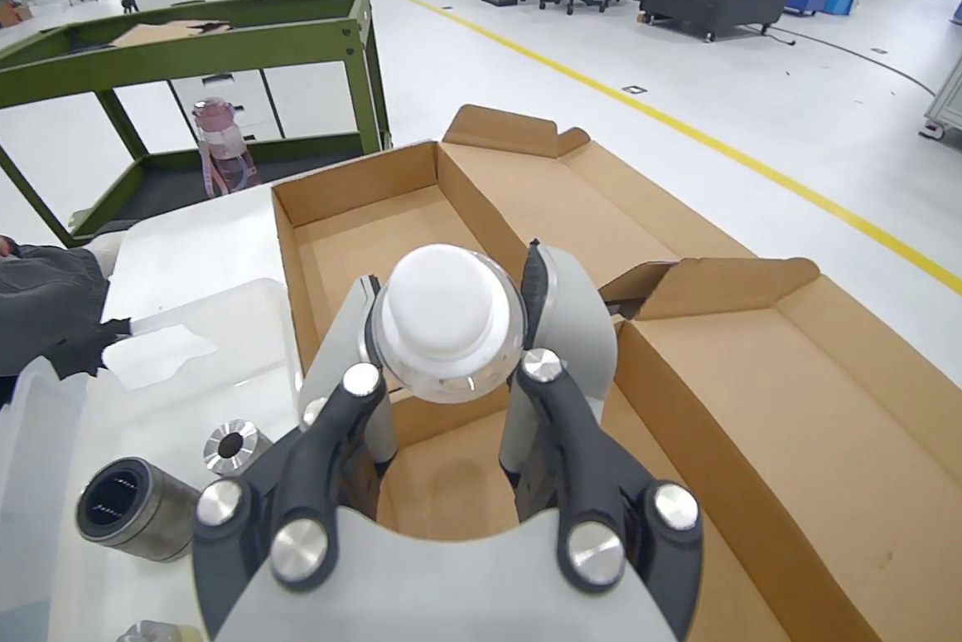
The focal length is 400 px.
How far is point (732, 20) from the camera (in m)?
2.756
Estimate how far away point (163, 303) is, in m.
0.446
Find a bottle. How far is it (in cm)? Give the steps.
Position in the image: (230, 167)
Opposite edges: (200, 152), (242, 137)
Size in the image = sqrt((242 - 200)^2 + (152 - 137)^2) = 45 px
True size: about 9.4 cm
Distance from the camera = focal length * true size / size in the image = 400 * 9.4 / 45 = 83.6 cm
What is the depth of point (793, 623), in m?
0.204
